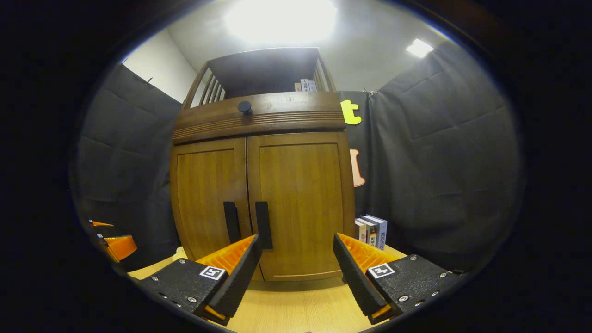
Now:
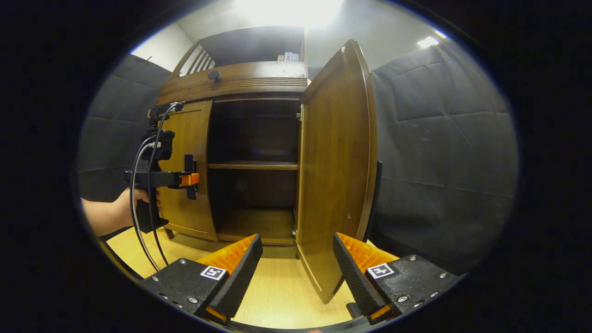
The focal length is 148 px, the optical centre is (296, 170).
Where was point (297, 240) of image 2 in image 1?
hidden
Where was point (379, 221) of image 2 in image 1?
[406, 235]
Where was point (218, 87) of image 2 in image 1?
[250, 121]
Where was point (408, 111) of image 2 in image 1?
[420, 128]
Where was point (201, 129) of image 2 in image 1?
[239, 171]
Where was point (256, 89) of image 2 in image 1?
[296, 126]
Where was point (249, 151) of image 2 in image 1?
hidden
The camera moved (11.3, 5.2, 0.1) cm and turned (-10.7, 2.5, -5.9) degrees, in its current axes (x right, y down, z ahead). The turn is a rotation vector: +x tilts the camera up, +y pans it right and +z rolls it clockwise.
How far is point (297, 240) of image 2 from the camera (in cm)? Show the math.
Match in image 1: hidden, so can't triangulate
Depth ≈ 42.4 cm
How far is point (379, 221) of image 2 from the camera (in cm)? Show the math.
Match in image 1: (406, 235)
Lens distortion: too large to triangulate
Depth ≈ 71.5 cm
